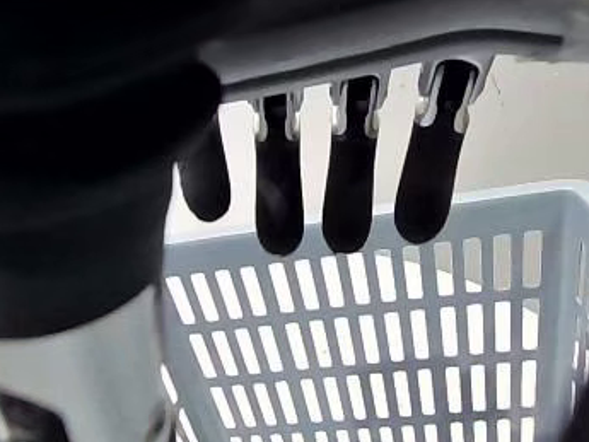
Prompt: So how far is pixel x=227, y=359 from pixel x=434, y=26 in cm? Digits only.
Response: 27.4

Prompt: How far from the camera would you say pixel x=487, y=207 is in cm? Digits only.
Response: 26.9

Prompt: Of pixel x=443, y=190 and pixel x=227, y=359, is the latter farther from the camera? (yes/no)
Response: yes

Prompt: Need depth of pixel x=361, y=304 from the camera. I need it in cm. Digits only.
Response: 29.9

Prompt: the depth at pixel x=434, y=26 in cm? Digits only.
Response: 7.3

